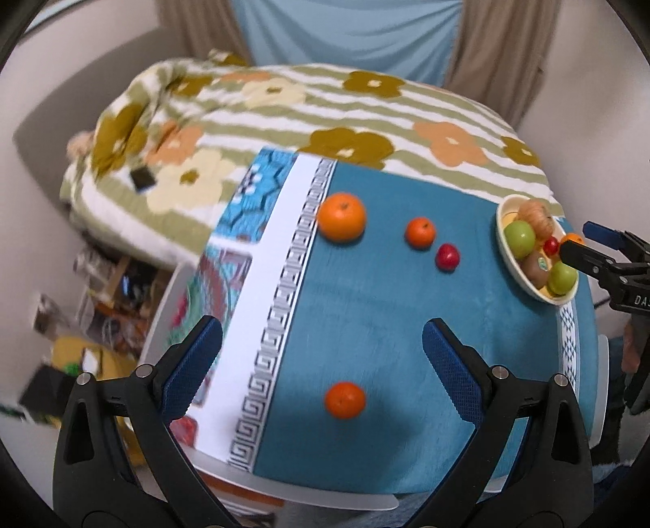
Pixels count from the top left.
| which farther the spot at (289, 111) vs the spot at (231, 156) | the spot at (289, 111) |
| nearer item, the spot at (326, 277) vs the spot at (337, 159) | the spot at (326, 277) |
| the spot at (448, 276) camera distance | 28.4 cm |
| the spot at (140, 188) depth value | 58.4 cm |
